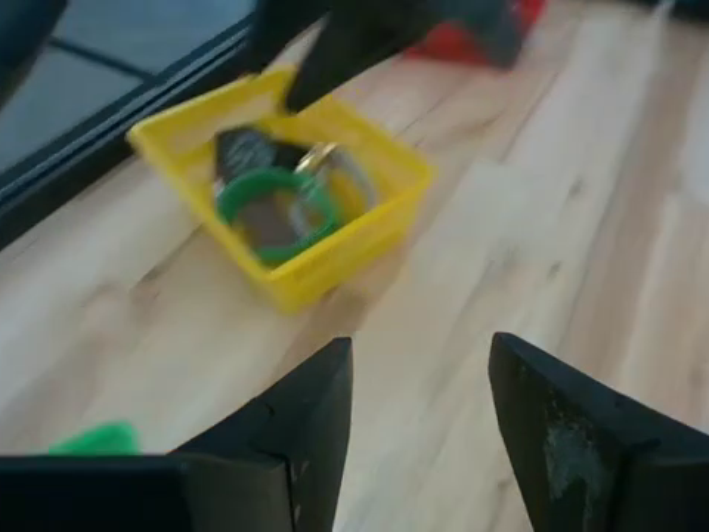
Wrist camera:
The separation between the fingertips and the red basket at (x=446, y=45) measures 38.4 centimetres.
The lateral offset of the yellow basket at (x=170, y=138) from the gripper fingertips is 14.3 centimetres to the left.
Along the tool axis, the yellow basket at (x=170, y=138) sits beyond the tool tip by 20.9 centimetres.
Aligning the fingers with the yellow basket at (x=170, y=138), as seen in the wrist camera, takes a vertical move of 3.2 centimetres up.
